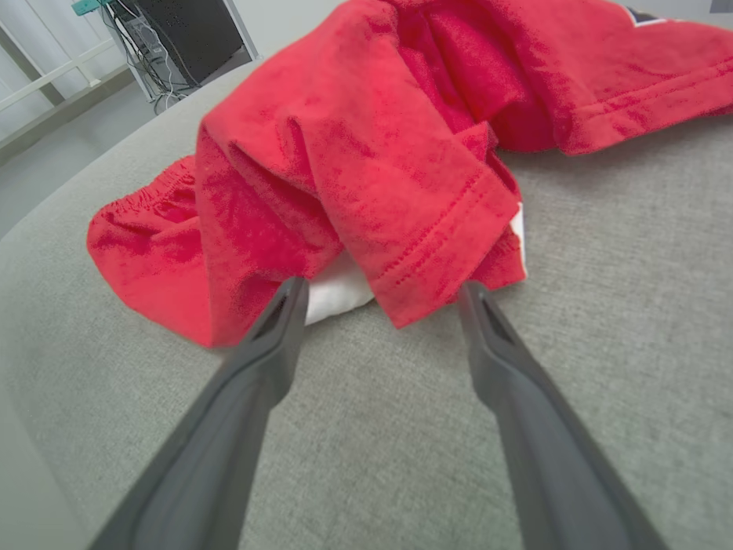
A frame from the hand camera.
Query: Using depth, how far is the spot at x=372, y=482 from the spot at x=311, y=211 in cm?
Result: 9.1
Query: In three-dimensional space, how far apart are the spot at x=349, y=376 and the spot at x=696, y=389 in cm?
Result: 11.0
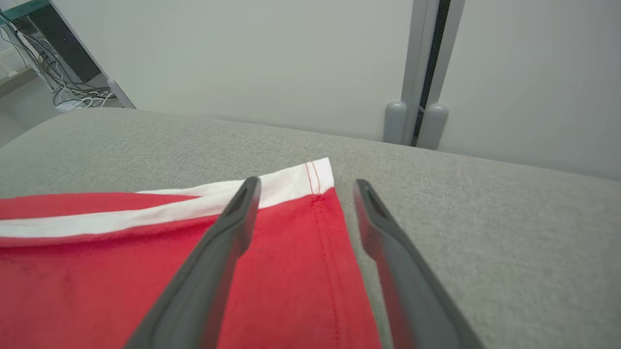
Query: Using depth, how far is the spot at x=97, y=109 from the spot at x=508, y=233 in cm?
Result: 54.6
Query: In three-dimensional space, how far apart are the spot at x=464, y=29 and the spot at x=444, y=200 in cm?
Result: 30.6
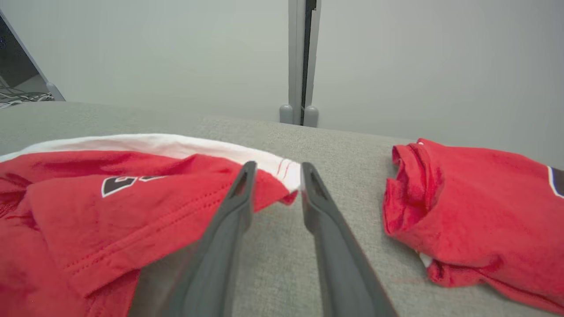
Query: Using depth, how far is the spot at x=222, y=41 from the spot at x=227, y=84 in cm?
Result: 11.2
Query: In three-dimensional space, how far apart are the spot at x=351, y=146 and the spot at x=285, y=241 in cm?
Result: 16.2
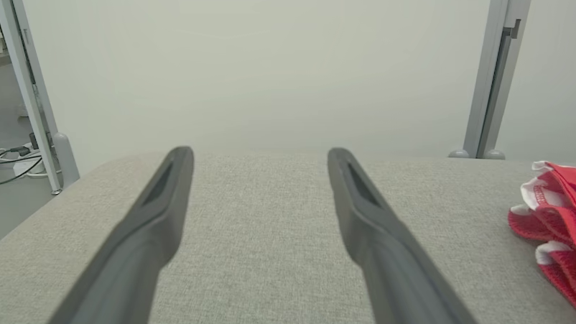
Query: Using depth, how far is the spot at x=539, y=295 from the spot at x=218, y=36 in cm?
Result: 65.3
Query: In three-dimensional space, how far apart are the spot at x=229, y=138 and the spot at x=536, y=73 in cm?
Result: 63.3
